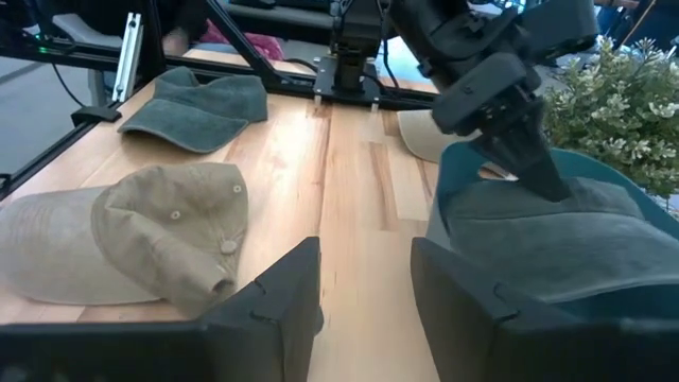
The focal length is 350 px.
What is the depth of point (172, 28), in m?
0.634
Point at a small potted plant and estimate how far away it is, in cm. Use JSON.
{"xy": [611, 115], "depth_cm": 33.0}
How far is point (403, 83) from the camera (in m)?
0.729
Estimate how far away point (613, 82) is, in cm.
34.3
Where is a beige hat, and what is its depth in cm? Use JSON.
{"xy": [133, 242], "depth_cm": 26.8}
